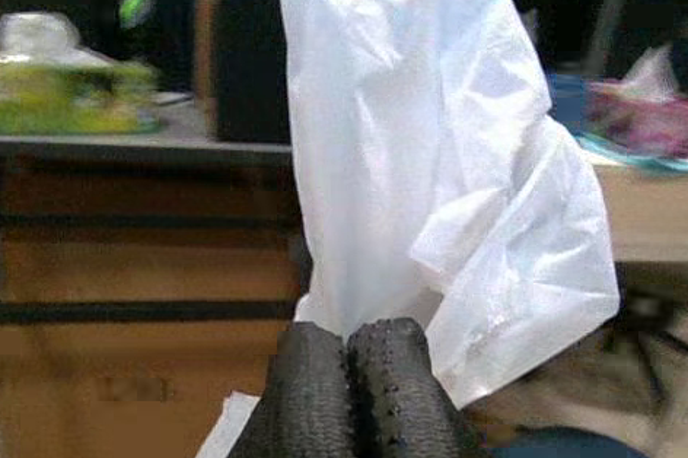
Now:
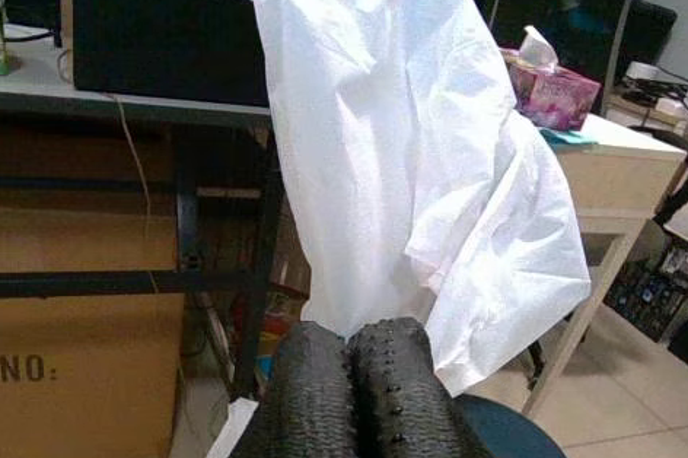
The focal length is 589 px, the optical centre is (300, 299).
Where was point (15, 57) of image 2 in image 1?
[165, 118]
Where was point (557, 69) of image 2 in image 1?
[669, 98]
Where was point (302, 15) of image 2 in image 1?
moved
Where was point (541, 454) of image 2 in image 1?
out of view
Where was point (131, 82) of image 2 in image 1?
[256, 133]
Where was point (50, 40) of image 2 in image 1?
[191, 102]
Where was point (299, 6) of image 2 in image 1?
moved
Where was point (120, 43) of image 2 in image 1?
[247, 100]
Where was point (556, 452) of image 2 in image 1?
out of view
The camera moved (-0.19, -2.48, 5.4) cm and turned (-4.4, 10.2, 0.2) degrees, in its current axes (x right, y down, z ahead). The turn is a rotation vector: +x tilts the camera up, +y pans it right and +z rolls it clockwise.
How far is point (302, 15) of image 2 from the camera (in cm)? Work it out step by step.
In image 1: it moved, so can't triangulate
Estimated depth: about 10.6 cm
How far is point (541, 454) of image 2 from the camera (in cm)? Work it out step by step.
In image 1: out of view, so can't triangulate
Estimated depth: about 81.6 cm
